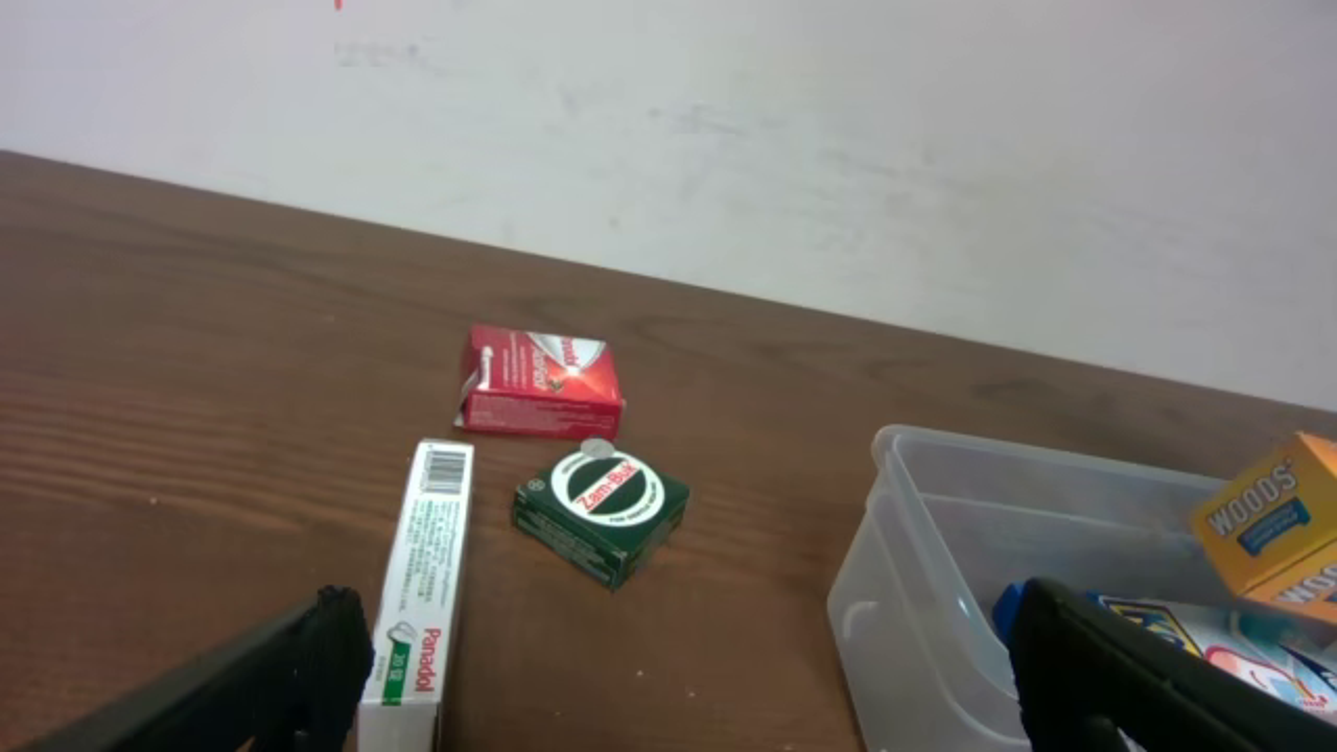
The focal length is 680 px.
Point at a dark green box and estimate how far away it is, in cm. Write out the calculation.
Pixel: (600, 508)
Edges: (547, 471), (659, 544)
Size in pixels = √((659 - 547)² + (544 - 471)²) = 134 px
Actual size ≈ 6.5 cm
Depth = focal length × actual size / size in pixels = 680 × 6.5 / 134 = 33.0 cm
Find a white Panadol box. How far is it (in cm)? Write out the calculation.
Pixel: (410, 638)
Edges: (382, 591), (456, 605)
Size in pixels = √((456 - 382)² + (605 - 591)²) = 75 px
Actual size ≈ 2.5 cm
Depth = focal length × actual size / size in pixels = 680 × 2.5 / 75 = 22.7 cm
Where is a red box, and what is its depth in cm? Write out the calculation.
Pixel: (540, 389)
Edges: (463, 375), (618, 391)
Size in pixels = √((618 - 463)² + (391 - 375)²) = 156 px
Actual size ≈ 8.8 cm
Depth = focal length × actual size / size in pixels = 680 × 8.8 / 156 = 38.4 cm
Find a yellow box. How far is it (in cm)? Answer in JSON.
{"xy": [1264, 529], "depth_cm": 27.5}
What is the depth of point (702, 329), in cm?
55.8
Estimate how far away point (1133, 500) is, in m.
0.321
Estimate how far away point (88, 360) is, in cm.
35.6
